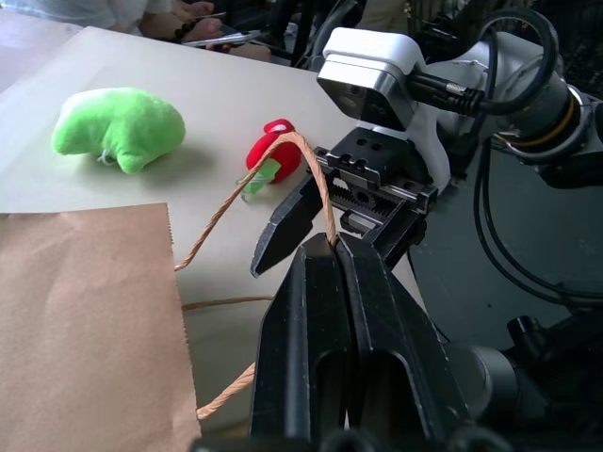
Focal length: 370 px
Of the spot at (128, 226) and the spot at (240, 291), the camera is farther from the spot at (240, 291).
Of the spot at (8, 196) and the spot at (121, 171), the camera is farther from the spot at (121, 171).
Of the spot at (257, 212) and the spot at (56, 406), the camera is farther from the spot at (257, 212).
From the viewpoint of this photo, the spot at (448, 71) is 21.9 cm away.
